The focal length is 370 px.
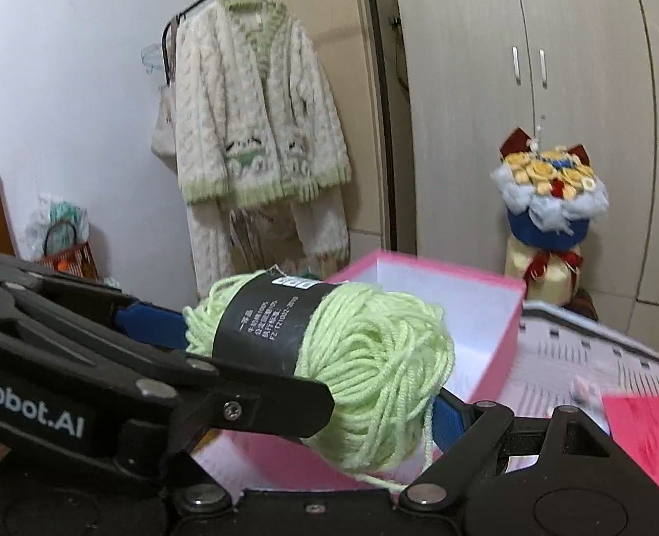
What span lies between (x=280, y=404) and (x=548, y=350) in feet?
1.56

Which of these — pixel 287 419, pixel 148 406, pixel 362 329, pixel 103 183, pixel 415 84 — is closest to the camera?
pixel 148 406

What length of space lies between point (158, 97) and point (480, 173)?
1.28 m

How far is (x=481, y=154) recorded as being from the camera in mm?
944

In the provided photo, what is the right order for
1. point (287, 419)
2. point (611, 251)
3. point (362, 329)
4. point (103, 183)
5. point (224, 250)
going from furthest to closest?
point (103, 183) → point (224, 250) → point (611, 251) → point (362, 329) → point (287, 419)

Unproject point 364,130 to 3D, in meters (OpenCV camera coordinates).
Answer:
(0.121, -0.469, 1.225)

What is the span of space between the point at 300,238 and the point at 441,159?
0.66 metres

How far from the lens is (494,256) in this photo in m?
1.02

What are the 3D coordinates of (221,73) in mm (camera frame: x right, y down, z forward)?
(-290, -541, 908)

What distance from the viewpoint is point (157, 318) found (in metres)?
0.16

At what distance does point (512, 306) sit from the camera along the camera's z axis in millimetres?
392

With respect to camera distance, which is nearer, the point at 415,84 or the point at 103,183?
the point at 415,84

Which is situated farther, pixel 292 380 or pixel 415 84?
pixel 415 84

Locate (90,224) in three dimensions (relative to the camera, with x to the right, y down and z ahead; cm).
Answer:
(-92.7, -19.0, 125.0)

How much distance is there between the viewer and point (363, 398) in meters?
0.11

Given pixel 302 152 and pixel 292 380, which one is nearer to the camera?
pixel 292 380

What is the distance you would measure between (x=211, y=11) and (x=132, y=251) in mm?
998

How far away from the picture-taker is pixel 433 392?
114 millimetres

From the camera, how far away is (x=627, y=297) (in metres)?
0.82

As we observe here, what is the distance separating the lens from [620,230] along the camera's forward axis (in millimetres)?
784

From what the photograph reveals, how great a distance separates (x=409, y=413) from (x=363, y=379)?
0.02 m

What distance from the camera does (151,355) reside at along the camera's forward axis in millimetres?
70

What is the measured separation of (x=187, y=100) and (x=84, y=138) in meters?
0.62
